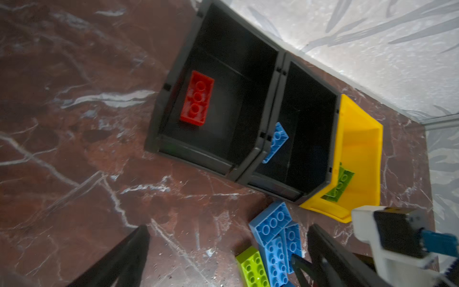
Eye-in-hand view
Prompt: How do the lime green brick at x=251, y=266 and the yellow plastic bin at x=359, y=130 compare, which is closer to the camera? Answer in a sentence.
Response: The lime green brick sits closer.

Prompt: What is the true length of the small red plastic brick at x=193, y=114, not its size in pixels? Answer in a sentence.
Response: My estimate is 2.7 inches.

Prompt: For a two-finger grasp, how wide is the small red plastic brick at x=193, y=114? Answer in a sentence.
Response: It measures about 1.3 inches.

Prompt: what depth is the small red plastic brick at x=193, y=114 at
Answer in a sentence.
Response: I'd estimate 8.5 inches.

